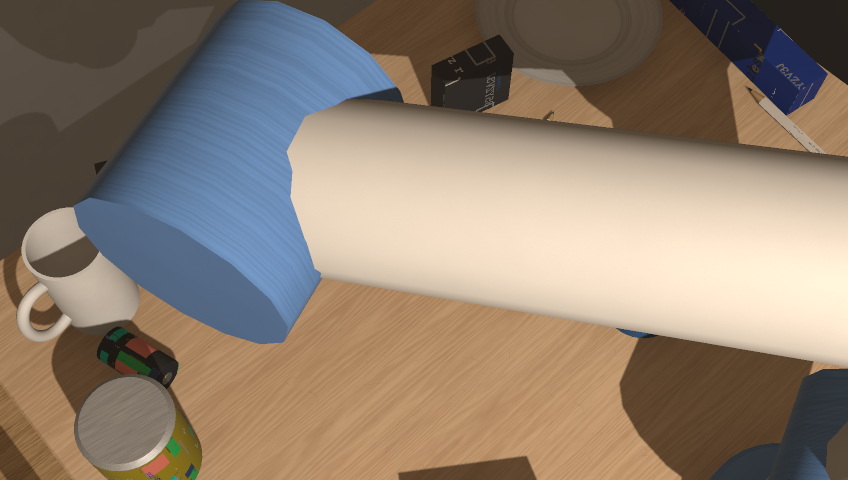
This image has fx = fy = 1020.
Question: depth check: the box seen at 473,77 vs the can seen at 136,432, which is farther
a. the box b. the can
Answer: a. the box

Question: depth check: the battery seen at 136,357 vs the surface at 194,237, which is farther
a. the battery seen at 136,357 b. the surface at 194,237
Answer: a. the battery seen at 136,357

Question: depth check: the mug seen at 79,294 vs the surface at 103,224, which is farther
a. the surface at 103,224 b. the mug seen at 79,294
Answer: b. the mug seen at 79,294

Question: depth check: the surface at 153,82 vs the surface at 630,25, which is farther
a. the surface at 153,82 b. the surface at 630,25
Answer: a. the surface at 153,82

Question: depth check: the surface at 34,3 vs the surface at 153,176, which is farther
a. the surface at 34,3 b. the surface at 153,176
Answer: a. the surface at 34,3

